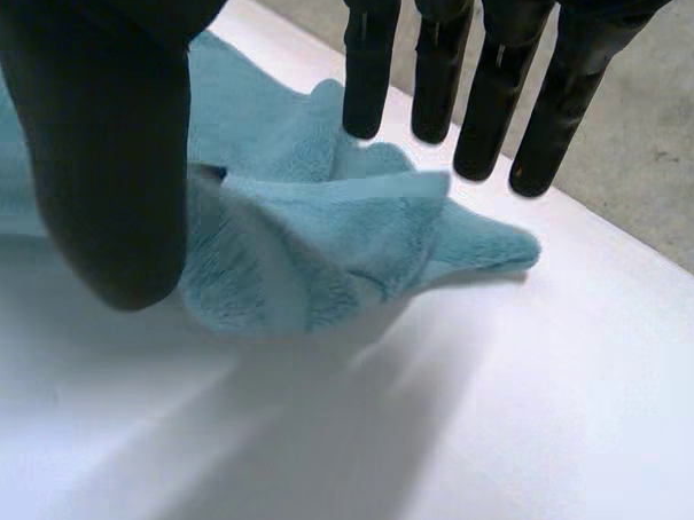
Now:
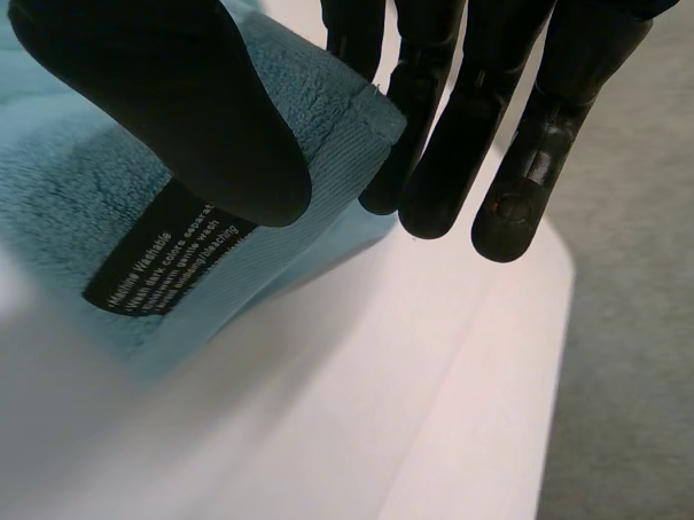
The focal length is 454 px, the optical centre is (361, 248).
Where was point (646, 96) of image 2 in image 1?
out of view
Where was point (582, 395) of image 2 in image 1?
out of view
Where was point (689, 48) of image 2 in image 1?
out of view
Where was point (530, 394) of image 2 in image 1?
out of view
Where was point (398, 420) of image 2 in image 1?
out of view
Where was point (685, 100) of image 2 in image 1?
out of view
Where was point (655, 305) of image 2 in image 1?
out of view
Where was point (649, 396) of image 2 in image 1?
out of view
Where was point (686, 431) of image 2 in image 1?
out of view
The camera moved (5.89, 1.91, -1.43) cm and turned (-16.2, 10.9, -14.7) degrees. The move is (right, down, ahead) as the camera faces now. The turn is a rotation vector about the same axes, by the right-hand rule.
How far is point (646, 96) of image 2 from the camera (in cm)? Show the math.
Same point in image 1: out of view, so can't triangulate
Depth ≈ 57.5 cm
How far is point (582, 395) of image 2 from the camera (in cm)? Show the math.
Same point in image 1: out of view, so can't triangulate
Depth ≈ 80.1 cm
